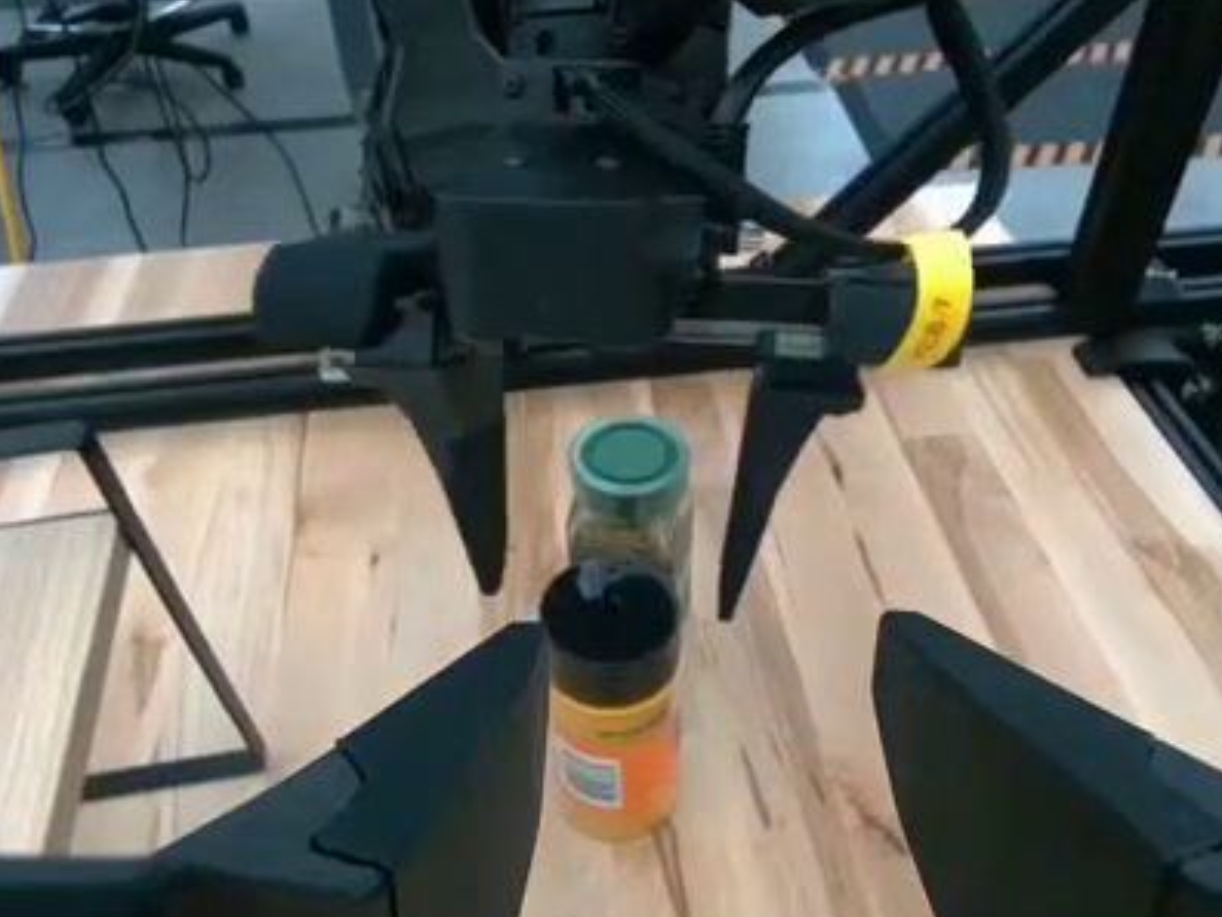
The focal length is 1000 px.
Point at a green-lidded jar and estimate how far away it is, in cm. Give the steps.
Pixel: (631, 523)
Edges: (572, 509), (692, 514)
Apparent size = sqrt((692 - 572)^2 + (514 - 509)^2) = 120 px
Real size ≈ 4.5 cm
Distance = focal length * real size / apparent size = 1000 * 4.5 / 120 = 37.5 cm
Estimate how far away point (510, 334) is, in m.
0.207
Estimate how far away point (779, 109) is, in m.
2.411
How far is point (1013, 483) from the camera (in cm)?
50.6
